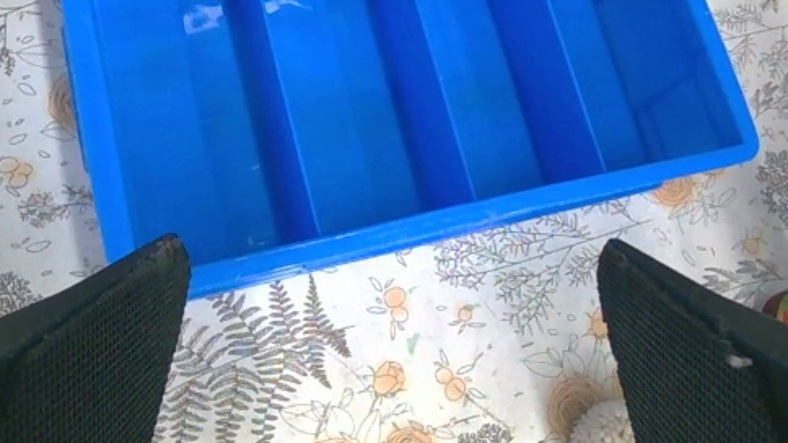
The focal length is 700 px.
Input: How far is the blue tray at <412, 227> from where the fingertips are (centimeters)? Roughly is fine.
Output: 17 centimeters
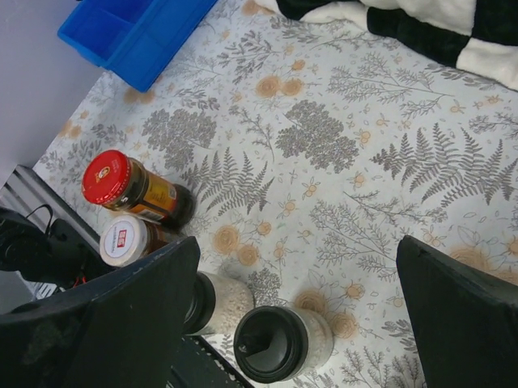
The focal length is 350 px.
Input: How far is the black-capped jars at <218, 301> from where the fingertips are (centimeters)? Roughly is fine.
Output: 23 centimeters
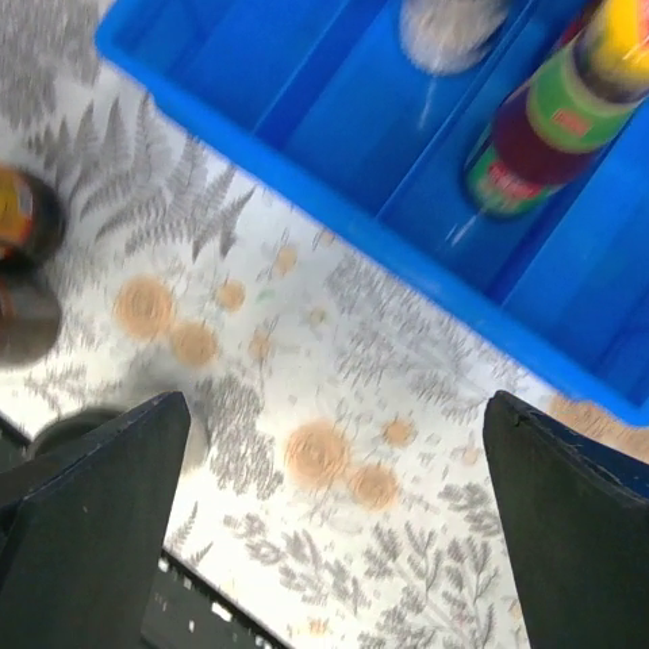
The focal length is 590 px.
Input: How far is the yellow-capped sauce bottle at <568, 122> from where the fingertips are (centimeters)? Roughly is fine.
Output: 16 centimeters
